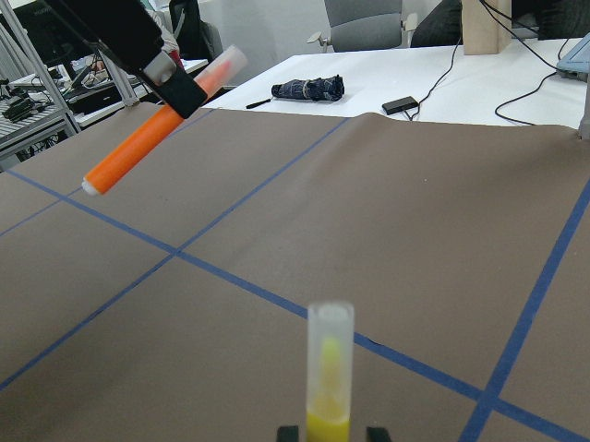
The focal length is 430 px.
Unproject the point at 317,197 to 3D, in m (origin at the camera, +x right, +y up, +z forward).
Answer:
(0.030, 0.031, 0.575)

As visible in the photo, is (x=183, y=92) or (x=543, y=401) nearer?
(x=183, y=92)

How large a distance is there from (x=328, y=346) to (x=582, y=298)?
0.980ft

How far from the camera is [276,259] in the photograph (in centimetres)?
49.2

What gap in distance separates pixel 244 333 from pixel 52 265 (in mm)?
375

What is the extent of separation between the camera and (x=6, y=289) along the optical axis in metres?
0.60

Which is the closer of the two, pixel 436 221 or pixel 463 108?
pixel 436 221

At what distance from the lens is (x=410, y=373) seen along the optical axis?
0.33 m

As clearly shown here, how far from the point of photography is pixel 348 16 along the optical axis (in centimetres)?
243.7

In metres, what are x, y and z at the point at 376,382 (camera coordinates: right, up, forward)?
(0.064, -0.126, 0.333)

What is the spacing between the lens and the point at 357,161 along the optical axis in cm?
62.8

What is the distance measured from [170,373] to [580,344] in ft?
1.12

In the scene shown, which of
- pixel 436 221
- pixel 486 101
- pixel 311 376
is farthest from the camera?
pixel 486 101

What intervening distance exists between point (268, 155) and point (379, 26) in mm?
1995

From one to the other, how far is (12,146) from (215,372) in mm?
1621

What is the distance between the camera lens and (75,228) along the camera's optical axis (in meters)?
0.70

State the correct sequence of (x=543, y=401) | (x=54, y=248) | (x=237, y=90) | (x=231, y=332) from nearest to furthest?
(x=543, y=401), (x=231, y=332), (x=54, y=248), (x=237, y=90)

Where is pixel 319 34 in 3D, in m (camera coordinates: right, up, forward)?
(0.142, 1.105, 2.518)

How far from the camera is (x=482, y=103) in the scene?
90.6 centimetres

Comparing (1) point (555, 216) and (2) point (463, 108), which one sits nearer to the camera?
(1) point (555, 216)

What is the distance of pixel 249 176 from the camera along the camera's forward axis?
68.2 cm

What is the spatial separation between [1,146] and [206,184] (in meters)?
1.29

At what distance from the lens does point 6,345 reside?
49.9cm
